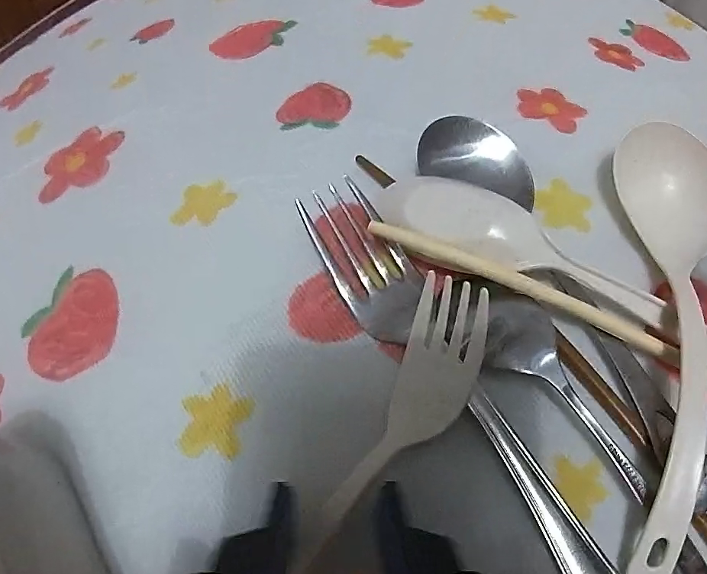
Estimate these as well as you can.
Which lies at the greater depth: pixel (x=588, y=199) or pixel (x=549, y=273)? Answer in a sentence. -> Pixel (x=588, y=199) is further away.
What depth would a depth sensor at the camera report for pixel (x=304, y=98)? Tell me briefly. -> Approximately 22 centimeters.
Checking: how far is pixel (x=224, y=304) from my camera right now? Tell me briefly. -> Roughly 16 centimeters from the viewpoint.
